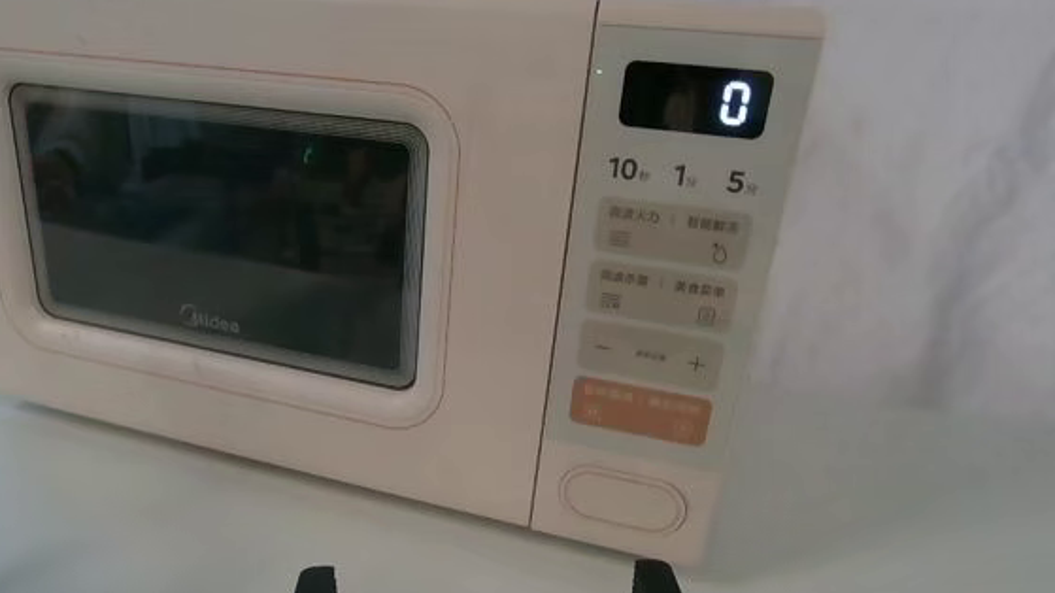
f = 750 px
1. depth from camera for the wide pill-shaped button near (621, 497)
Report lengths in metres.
0.34 metres
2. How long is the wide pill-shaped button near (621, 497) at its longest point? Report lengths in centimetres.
6 centimetres
